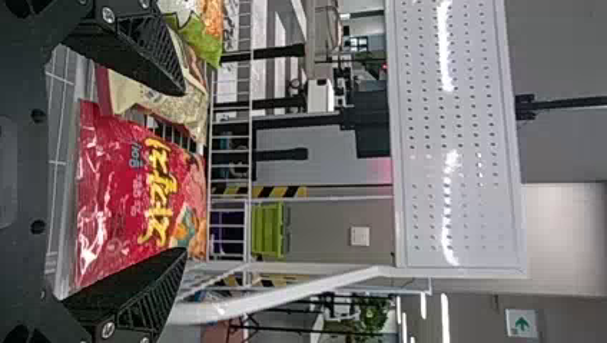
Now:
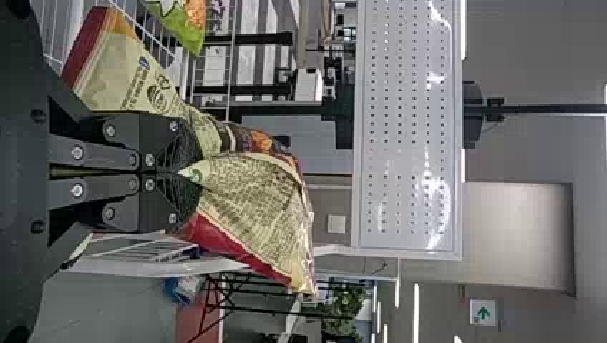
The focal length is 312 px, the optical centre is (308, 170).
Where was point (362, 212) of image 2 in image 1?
[408, 227]
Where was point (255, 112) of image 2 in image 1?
[270, 126]
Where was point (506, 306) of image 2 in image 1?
[547, 316]
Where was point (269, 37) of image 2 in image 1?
[280, 50]
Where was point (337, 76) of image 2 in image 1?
[347, 86]
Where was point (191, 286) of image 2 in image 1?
hidden
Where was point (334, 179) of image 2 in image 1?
[356, 189]
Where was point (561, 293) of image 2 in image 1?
out of view
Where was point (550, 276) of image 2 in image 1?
[597, 283]
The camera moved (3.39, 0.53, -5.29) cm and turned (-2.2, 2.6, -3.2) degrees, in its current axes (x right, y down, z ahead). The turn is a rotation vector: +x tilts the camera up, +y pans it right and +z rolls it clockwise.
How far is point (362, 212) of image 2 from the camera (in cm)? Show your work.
Same point in image 1: (408, 227)
Lens distortion: small
Without the rotation = (408, 227) rotated by (2.2, -2.6, 3.2) degrees = (389, 219)
Shift in x = 389 - 362 = 27 px
Pixels from centre = 389 - 308 = 81 px
Depth = (focal length · move right - pixels from centre · move ahead) / shift = (312 · 3.39 - 81 · (-5.29)) / 27 = (1057.68 - (-428.49)) / 27 = 1486.17 / 27 = 55.0 cm
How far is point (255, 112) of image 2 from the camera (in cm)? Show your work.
Same point in image 1: (270, 126)
Lens distortion: small
Without the rotation = (270, 126) rotated by (2.2, -2.6, 3.2) degrees = (258, 111)
Shift in x = 258 - 255 = 3 px, too small to triangulate
Depth ≈ 163.8 cm
